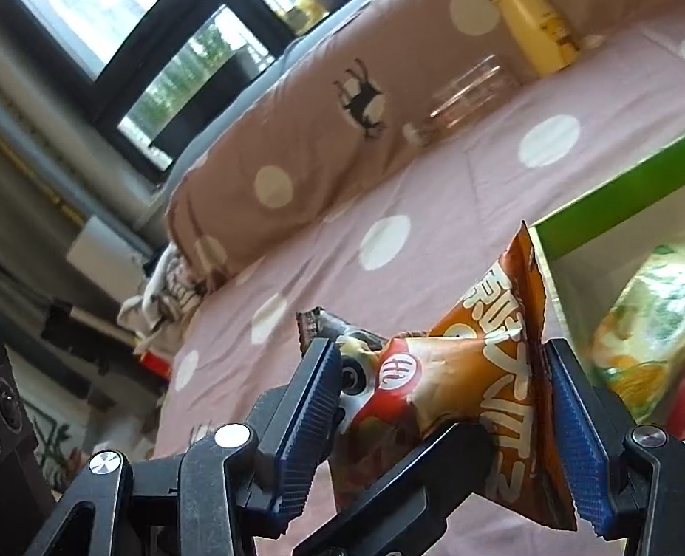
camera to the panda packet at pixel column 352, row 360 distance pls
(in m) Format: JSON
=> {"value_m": 0.12}
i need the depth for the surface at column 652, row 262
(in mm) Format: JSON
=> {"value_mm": 199}
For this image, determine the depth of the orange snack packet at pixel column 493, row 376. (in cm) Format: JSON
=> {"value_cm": 10}
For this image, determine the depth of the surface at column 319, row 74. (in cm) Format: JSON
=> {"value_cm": 61}
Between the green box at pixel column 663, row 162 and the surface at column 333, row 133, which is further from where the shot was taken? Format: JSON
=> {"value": "surface at column 333, row 133"}
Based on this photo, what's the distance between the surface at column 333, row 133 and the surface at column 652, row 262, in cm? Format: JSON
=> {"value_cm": 52}
